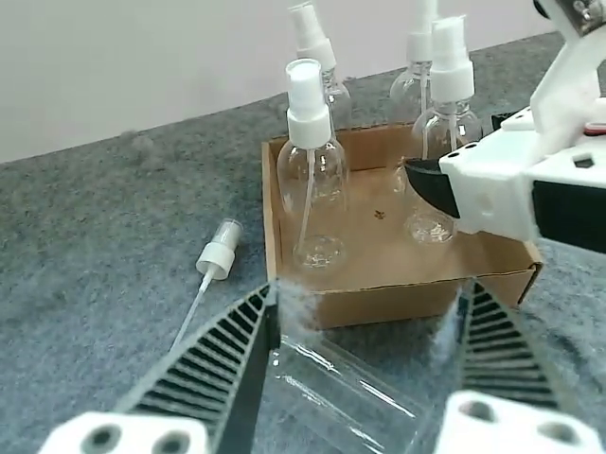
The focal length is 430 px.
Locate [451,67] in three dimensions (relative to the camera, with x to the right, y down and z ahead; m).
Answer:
(0.076, -0.082, 0.220)

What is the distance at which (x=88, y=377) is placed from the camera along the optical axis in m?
0.253

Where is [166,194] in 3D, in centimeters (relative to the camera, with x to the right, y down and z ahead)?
(-11.6, -2.7, 36.3)

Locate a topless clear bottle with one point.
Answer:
(346, 402)

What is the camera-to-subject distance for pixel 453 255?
0.292 meters

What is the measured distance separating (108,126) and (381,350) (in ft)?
1.121

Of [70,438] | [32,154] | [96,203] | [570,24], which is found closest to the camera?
[70,438]

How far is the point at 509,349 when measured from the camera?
0.092 m

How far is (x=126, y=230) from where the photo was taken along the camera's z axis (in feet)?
1.105

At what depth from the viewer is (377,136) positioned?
0.339 m

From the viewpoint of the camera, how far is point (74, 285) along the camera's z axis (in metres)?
0.302

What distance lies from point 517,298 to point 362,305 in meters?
0.094

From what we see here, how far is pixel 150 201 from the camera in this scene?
0.358m

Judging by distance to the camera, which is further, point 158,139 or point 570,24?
point 158,139

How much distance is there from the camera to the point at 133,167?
0.393 metres

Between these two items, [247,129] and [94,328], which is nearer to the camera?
[94,328]

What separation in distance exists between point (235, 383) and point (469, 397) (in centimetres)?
4.7

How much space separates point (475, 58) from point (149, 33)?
346 millimetres
